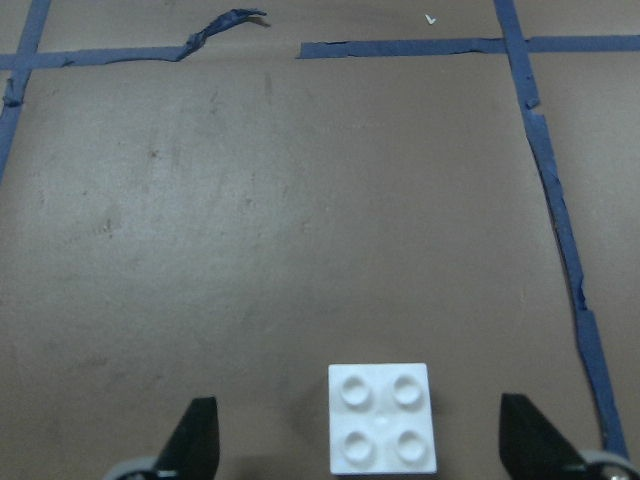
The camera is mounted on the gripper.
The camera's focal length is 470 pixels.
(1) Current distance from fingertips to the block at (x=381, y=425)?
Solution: 19 mm
